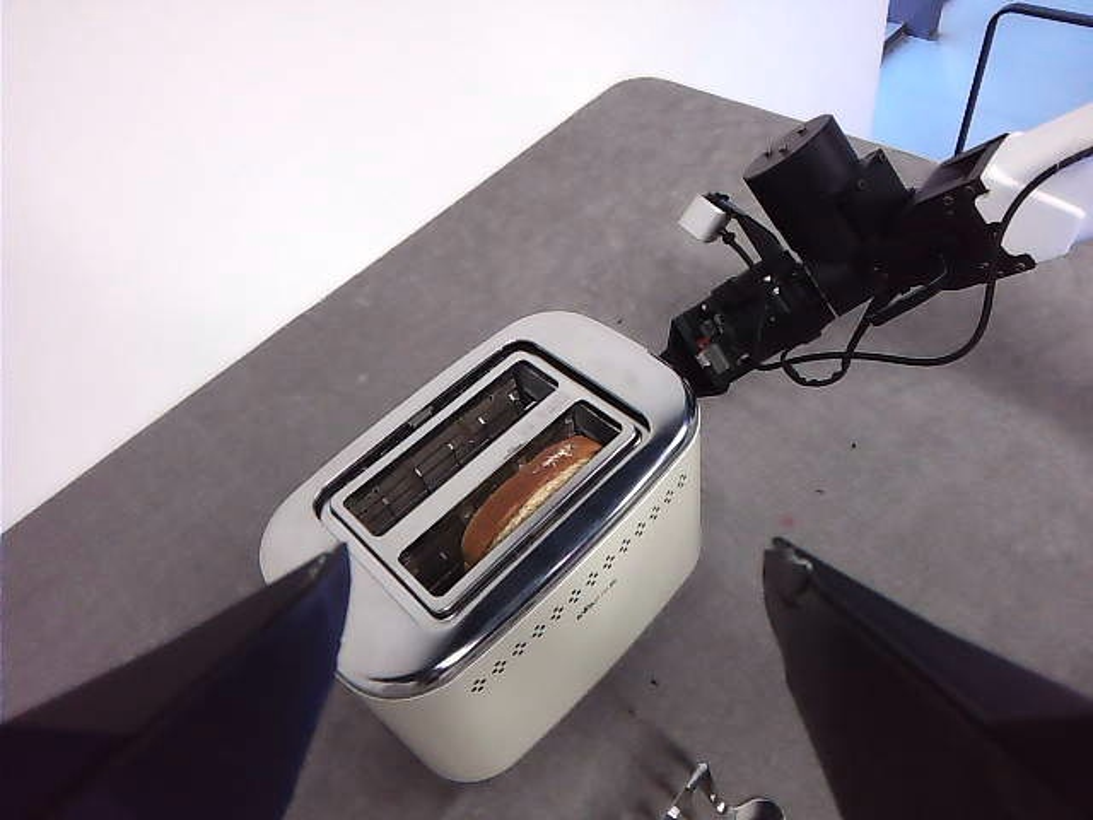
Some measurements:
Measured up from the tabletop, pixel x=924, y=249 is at 7.1 in.
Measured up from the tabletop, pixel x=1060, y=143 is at 10.1 in.
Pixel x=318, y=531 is 7.2 in above the tabletop.
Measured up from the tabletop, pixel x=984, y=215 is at 8.5 in.
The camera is 20.8 in above the tabletop.
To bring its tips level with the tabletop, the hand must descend 16.2 in.
